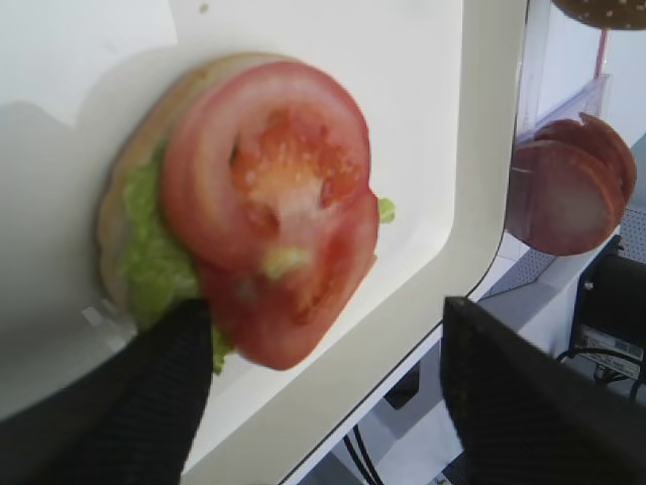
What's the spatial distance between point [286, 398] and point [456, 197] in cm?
I get 13.1 cm.
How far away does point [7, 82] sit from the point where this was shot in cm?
10.2 cm, roughly.
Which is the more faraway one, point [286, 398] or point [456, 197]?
Point [456, 197] is the farther one.
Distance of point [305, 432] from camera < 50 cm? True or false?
True
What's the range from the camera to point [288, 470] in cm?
I'd estimate 18.2 cm.
